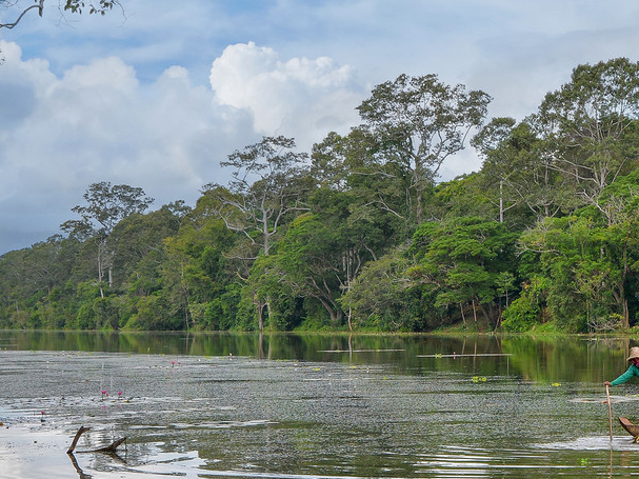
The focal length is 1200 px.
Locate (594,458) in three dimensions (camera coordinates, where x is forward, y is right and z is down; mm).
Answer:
(15935, 3720, 2992)

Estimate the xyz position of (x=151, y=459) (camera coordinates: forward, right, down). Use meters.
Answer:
(17.80, -2.33, 3.16)

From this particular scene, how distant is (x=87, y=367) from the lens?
158 feet

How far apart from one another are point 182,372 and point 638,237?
35.0 m

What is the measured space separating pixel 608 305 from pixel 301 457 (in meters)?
56.9

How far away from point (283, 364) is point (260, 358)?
25.0ft

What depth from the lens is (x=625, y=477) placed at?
14.1 metres

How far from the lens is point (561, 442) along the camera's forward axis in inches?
707

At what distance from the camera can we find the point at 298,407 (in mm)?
26597

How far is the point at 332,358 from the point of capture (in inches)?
2071

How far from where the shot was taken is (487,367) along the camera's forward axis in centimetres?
4127

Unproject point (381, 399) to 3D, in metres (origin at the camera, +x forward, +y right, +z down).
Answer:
(28.07, 1.46, 3.72)

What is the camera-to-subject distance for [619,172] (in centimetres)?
7804

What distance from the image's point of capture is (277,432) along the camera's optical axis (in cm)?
2136

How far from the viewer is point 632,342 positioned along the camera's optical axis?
59.2m
